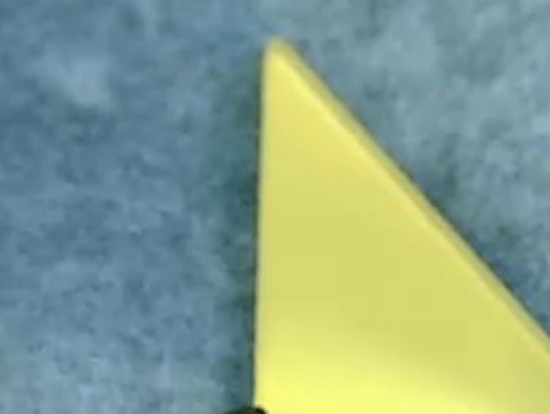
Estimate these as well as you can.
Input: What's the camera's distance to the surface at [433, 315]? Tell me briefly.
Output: From where the picture was taken, the surface at [433, 315] is about 11.5 cm away.
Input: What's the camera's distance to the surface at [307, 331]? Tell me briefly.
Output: From where the picture was taken, the surface at [307, 331] is about 11.8 cm away.
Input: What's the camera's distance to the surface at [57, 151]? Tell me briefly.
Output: From where the picture was taken, the surface at [57, 151] is about 12.4 cm away.
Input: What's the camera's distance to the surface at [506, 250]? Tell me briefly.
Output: From where the picture was taken, the surface at [506, 250] is about 12.3 cm away.
